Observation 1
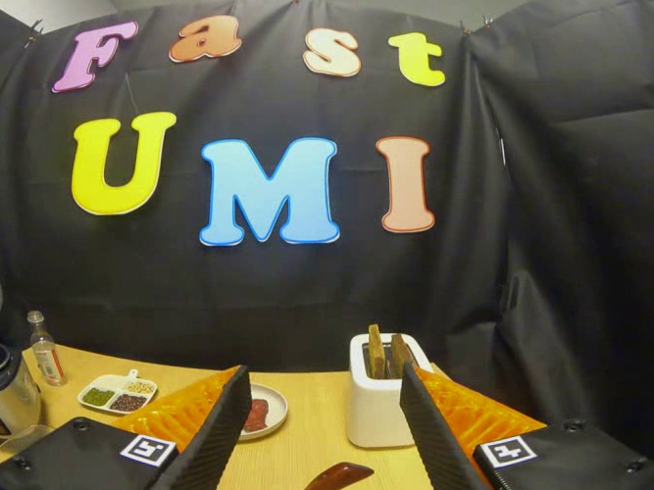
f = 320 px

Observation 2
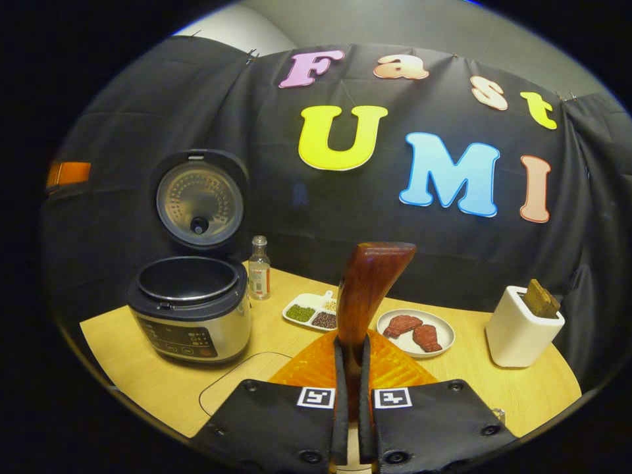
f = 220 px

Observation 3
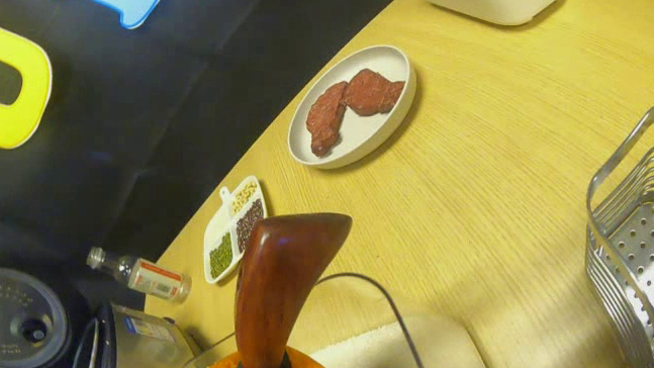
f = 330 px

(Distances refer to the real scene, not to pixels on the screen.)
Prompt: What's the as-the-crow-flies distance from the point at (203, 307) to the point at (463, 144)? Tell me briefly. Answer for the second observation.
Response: I'd say 35.8 in.

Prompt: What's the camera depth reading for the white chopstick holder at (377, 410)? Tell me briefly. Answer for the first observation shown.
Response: I'd say 14.8 in.

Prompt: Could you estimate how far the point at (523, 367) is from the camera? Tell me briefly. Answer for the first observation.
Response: Close to 27.4 in.

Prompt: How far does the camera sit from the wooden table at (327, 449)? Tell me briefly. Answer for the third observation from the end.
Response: That's 15.9 in.

